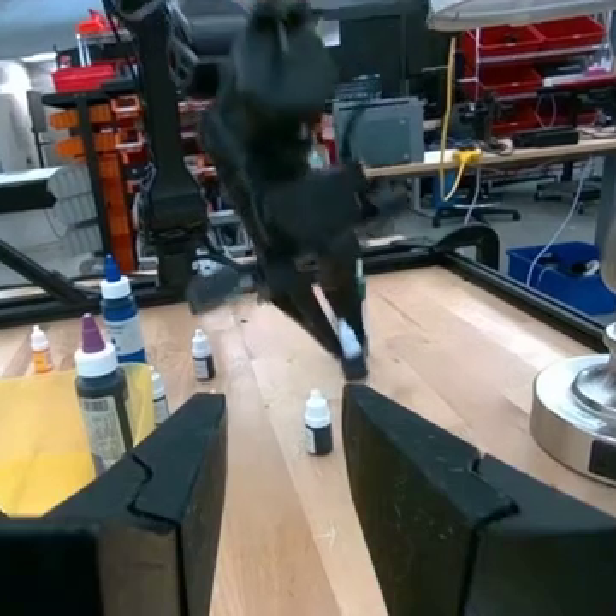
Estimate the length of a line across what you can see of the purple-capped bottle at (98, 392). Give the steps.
True span ≈ 3.1 cm
Endpoints: (79, 396), (126, 388)
Span in the image = √((126 − 79)² + (396 − 388)²) = 48 px
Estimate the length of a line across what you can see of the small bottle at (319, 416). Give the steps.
True span ≈ 4.5 cm
Endpoints: (319, 390), (319, 454)
Span in the image = 454 − 390 = 64 px
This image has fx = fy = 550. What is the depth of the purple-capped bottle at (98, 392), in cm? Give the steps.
Distance from the camera = focal length × true span / span in the image = 550 × 3.1 / 48 = 35.5 cm
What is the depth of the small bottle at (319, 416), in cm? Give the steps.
Distance from the camera = focal length × true span / span in the image = 550 × 4.5 / 64 = 38.7 cm
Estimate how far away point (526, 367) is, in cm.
48.1
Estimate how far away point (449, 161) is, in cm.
234.7
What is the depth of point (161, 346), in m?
0.613
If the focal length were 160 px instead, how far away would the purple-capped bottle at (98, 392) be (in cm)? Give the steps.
Distance from the camera = focal length × true span / span in the image = 160 × 3.1 / 48 = 10.3 cm
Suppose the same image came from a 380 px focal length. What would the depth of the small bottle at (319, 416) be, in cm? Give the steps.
Distance from the camera = focal length × true span / span in the image = 380 × 4.5 / 64 = 26.7 cm
